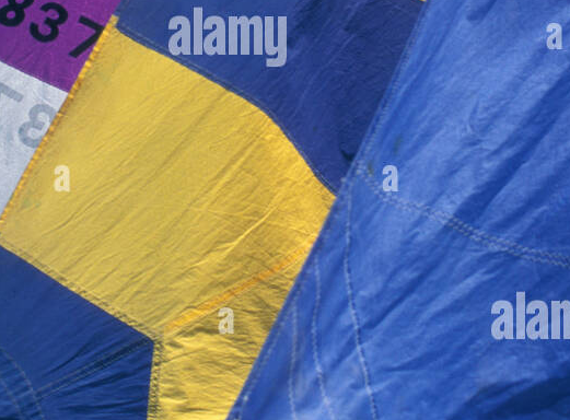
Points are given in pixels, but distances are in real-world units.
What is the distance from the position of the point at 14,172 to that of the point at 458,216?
5.87m

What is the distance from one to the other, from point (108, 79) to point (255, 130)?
0.70 meters

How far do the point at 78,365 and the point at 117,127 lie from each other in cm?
100

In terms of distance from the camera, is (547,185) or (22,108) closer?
(547,185)

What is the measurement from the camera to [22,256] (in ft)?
13.0

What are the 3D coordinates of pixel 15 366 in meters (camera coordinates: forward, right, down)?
(3.92, -1.08, 0.63)

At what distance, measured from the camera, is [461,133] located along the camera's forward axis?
7.14 ft

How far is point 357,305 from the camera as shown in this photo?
2084 mm

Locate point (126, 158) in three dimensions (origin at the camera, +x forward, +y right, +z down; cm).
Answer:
(407, -68, -22)

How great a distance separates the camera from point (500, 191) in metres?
2.16

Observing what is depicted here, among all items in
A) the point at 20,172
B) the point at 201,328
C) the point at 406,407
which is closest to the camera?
the point at 406,407

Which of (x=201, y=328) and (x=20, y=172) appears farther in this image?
(x=20, y=172)

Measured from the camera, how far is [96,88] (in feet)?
13.8

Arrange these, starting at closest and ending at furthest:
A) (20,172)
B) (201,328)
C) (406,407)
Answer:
(406,407)
(201,328)
(20,172)

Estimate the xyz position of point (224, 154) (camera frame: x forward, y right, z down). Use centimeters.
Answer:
(410, -26, -24)

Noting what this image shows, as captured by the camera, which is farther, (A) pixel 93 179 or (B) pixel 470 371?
(A) pixel 93 179

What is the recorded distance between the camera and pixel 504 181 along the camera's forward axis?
2161 millimetres

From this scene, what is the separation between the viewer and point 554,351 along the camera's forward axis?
2.05m

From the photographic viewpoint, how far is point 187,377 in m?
3.86

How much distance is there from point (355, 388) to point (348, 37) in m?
2.52

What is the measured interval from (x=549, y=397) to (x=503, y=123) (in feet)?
1.92

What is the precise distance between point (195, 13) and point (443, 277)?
8.24 feet

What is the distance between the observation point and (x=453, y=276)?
210 centimetres
